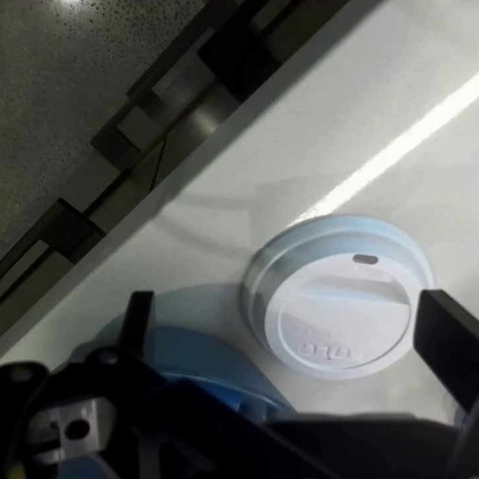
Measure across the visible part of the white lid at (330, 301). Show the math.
True span ≈ 8.2 cm
Endpoints: (305, 373), (361, 217)
Span in pixels = √((361 - 305)² + (373 - 217)²) = 166 px
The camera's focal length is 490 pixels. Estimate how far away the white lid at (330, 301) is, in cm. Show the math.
Depth = focal length × true span / span in pixels = 490 × 8.2 / 166 = 24.2 cm
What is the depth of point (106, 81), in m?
1.06
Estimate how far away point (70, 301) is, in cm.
25.2
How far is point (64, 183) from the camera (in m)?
1.17
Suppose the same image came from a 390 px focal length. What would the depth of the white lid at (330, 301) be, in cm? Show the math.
Depth = focal length × true span / span in pixels = 390 × 8.2 / 166 = 19.3 cm
